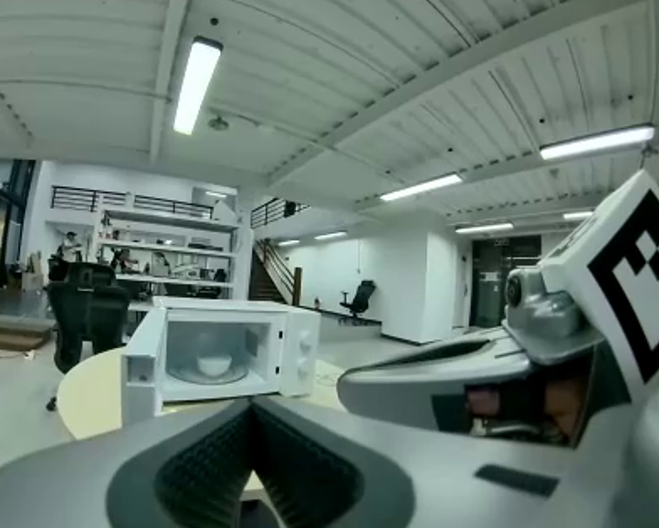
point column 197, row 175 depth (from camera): 3.5 meters
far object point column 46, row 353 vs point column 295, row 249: Point column 295, row 249
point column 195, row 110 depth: 1.8 meters
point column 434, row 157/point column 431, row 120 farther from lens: Point column 434, row 157
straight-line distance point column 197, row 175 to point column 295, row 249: 3.8 meters
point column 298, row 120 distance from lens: 2.7 meters
